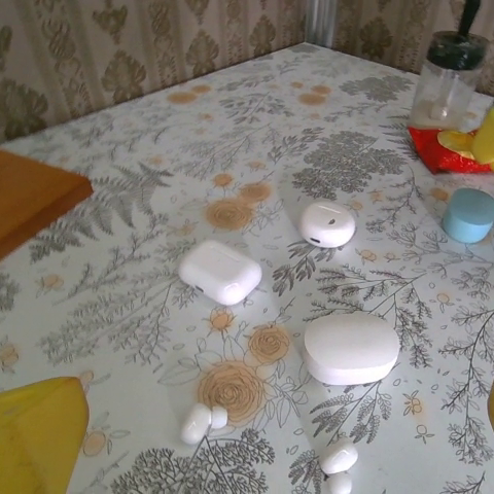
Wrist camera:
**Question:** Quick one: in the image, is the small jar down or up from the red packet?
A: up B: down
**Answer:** A

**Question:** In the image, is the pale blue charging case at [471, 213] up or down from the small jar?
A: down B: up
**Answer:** A

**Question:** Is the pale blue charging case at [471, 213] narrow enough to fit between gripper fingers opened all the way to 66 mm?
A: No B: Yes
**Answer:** B

